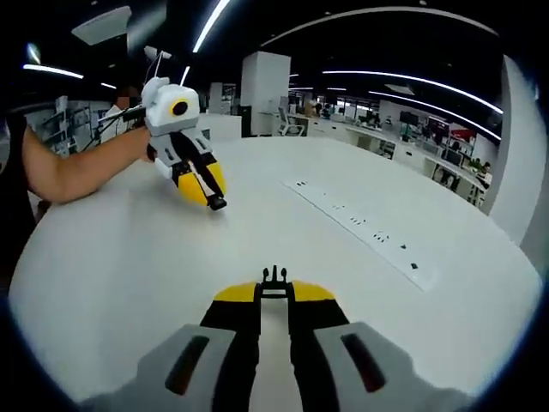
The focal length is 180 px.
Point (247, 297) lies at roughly 9 cm from the camera.
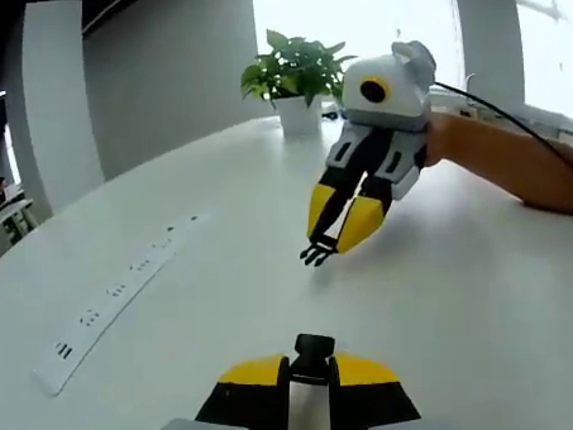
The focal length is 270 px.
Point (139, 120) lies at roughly 245 cm from the camera.
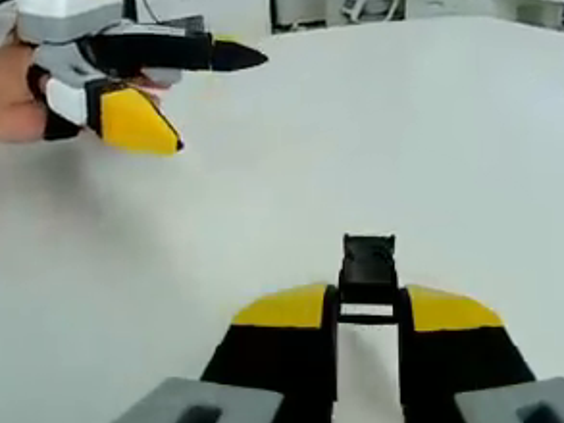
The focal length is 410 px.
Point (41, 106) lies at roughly 26 cm from the camera.
